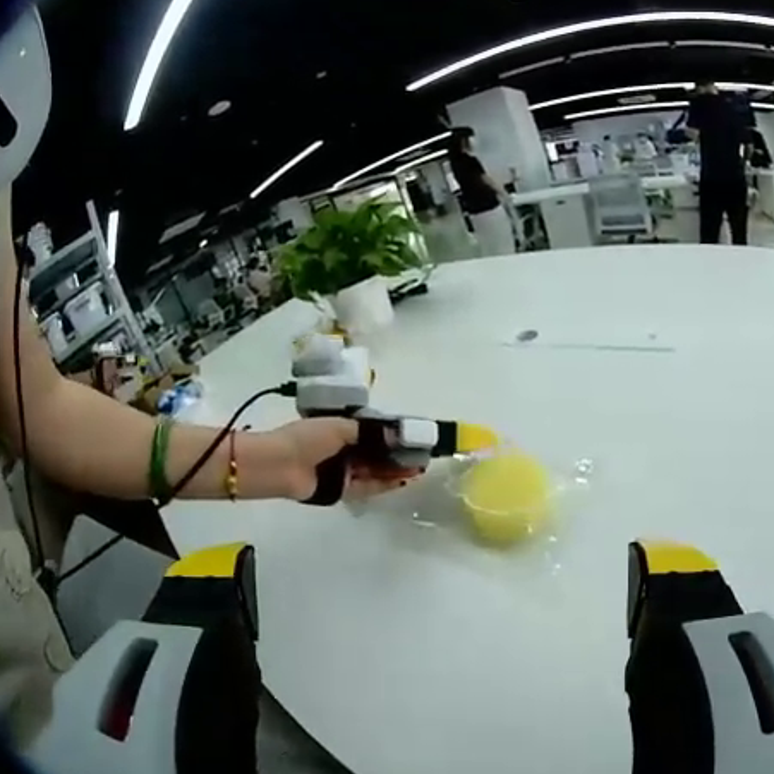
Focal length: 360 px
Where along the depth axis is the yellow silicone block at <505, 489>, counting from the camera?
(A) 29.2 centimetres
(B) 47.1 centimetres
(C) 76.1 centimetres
(A) 29.2 centimetres
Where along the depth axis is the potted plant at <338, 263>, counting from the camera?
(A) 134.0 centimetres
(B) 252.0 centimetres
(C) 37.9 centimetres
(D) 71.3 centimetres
(D) 71.3 centimetres
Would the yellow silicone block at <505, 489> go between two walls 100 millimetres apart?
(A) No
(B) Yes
(B) Yes
